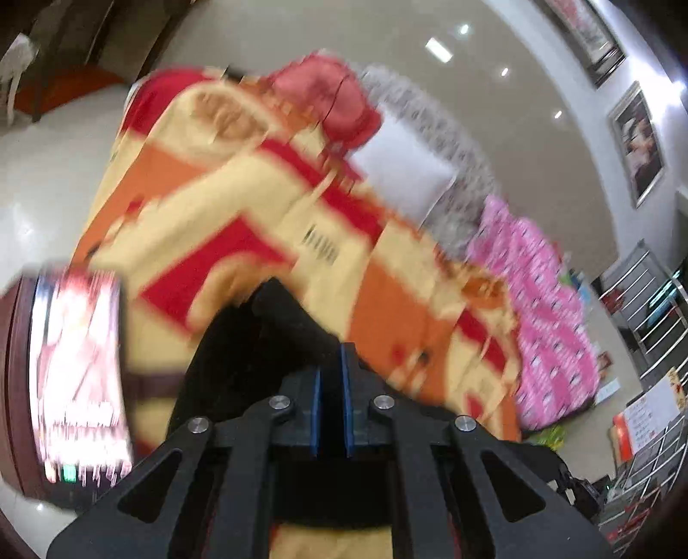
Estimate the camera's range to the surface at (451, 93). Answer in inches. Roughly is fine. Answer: 37
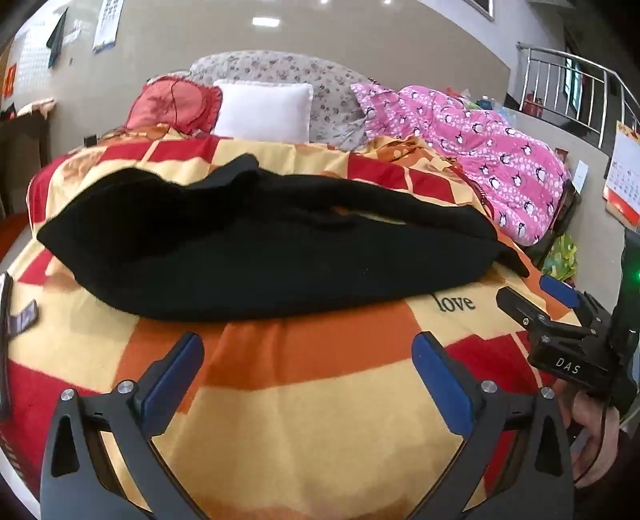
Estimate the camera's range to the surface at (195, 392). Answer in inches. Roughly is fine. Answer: 4
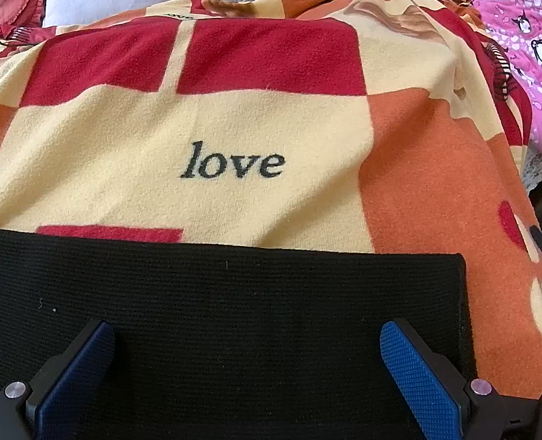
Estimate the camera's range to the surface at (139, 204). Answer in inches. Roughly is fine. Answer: 6
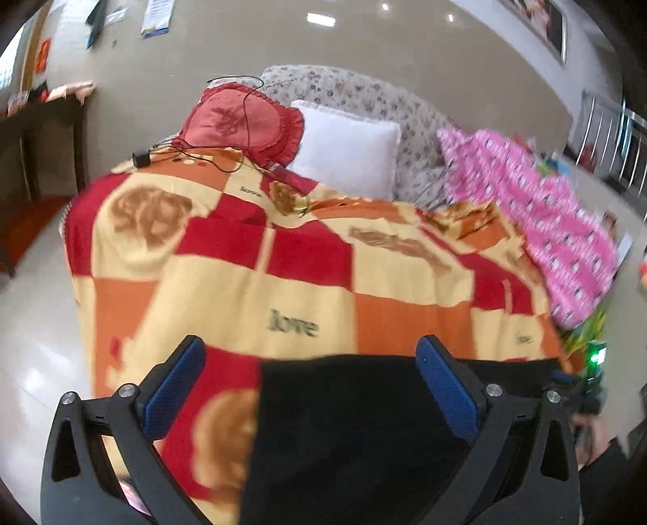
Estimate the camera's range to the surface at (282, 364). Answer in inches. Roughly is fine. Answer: 9
